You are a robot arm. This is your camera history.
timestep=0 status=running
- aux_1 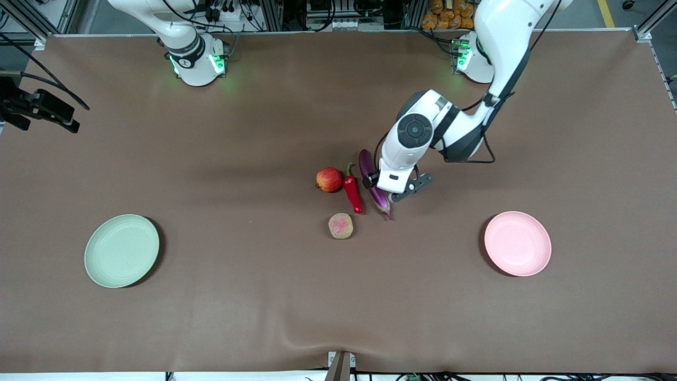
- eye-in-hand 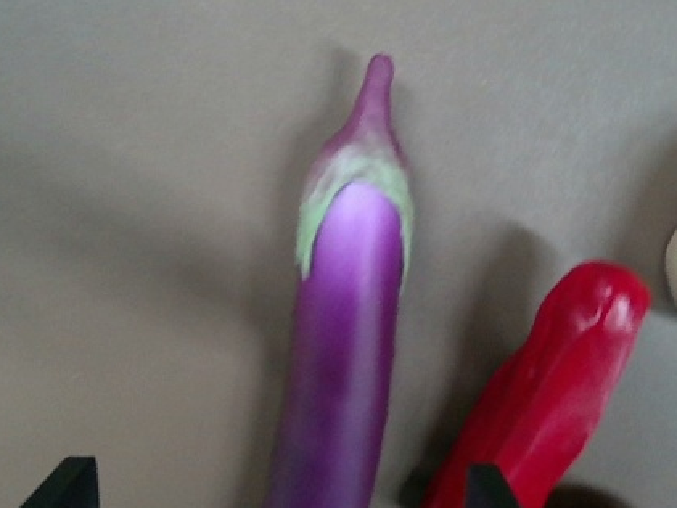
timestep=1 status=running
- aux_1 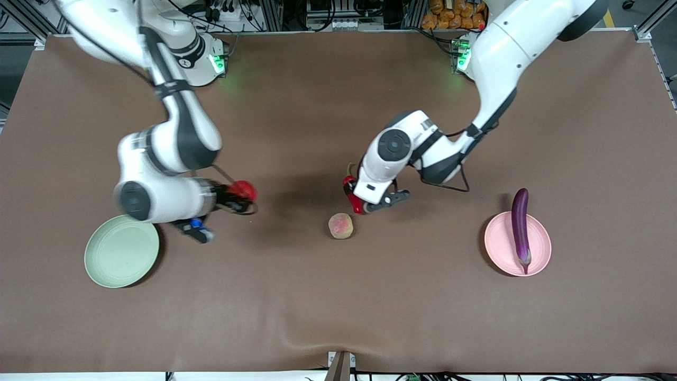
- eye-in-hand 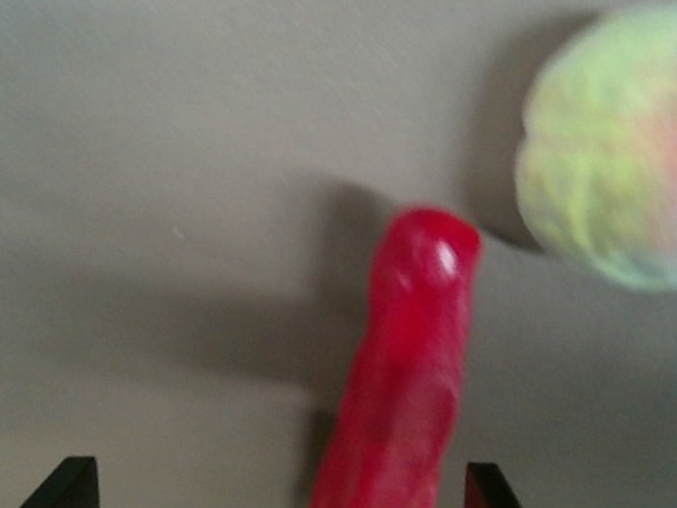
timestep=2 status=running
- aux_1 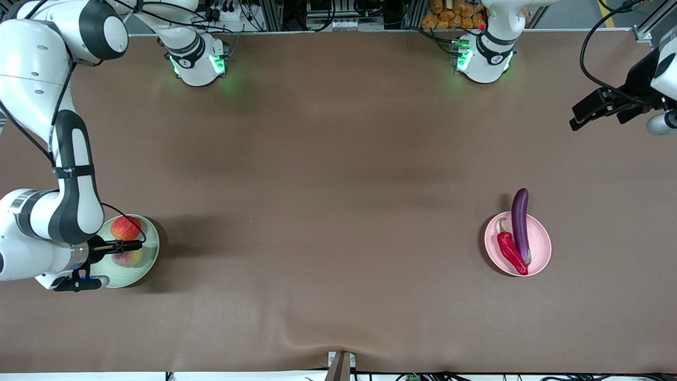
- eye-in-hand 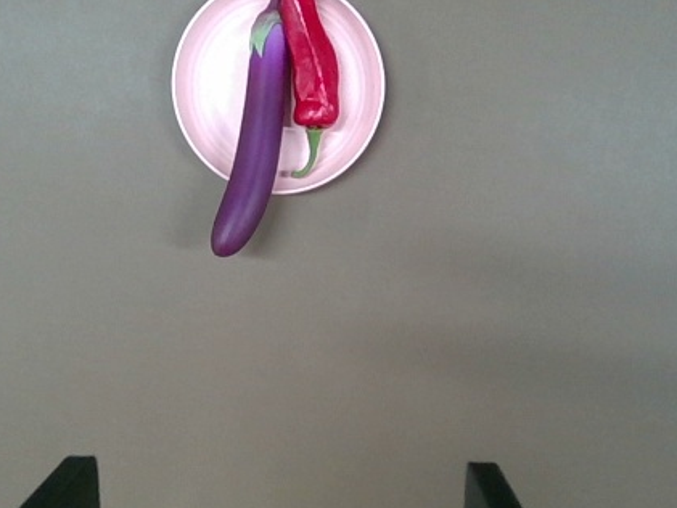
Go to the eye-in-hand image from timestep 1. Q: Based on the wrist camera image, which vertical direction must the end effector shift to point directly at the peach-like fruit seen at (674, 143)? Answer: up
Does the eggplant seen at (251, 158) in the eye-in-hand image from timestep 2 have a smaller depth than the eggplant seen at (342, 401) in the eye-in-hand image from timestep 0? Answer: nope
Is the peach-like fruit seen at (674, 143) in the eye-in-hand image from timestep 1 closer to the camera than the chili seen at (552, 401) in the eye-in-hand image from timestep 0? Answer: yep
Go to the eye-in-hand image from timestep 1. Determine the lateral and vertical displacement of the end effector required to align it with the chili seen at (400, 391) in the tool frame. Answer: right 33 millimeters, up 24 millimeters
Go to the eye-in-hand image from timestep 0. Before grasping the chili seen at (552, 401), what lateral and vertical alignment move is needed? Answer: right 86 millimeters, up 13 millimeters
